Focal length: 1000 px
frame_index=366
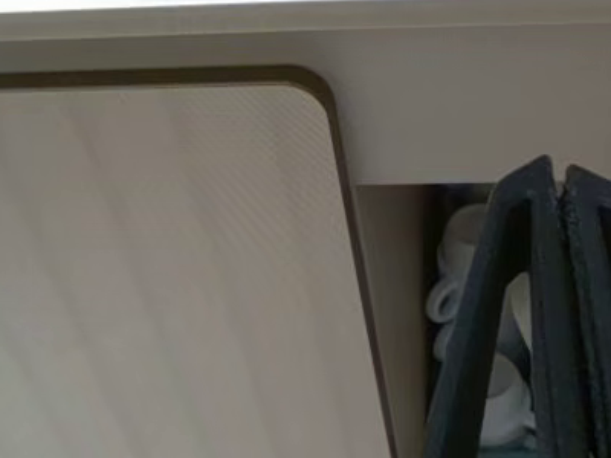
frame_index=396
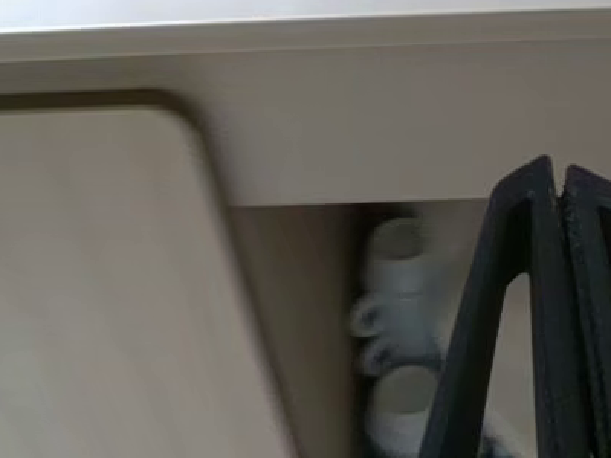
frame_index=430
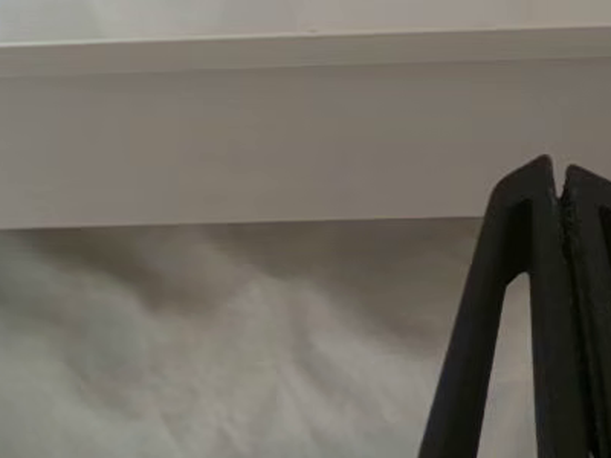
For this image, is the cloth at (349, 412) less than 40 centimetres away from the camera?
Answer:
no
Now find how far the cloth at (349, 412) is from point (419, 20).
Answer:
37.4 centimetres
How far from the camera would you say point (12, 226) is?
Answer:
50.1 centimetres
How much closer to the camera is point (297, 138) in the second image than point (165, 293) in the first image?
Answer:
8.1 centimetres
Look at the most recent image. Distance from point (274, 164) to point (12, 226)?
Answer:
13.8 centimetres
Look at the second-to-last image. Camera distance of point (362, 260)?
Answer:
81.1 centimetres
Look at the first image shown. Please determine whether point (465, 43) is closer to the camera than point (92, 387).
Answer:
yes
